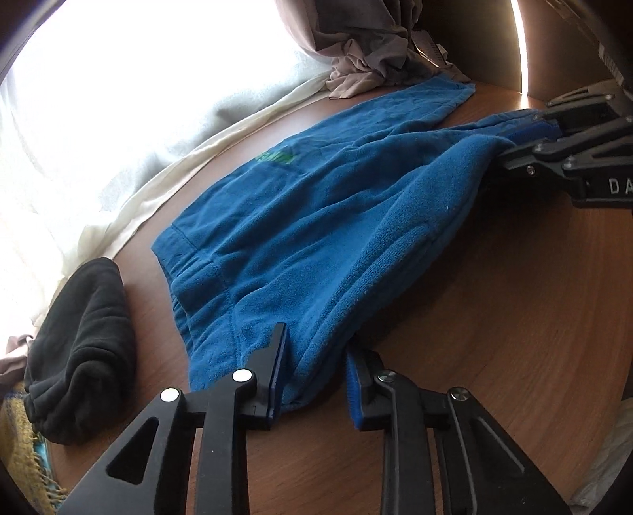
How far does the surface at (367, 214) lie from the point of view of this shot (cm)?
17.2
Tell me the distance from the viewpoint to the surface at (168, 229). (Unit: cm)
24.8
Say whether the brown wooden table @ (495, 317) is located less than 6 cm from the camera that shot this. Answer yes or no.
no
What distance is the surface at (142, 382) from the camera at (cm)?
15.8
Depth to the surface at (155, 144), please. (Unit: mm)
393
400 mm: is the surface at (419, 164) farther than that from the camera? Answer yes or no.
no
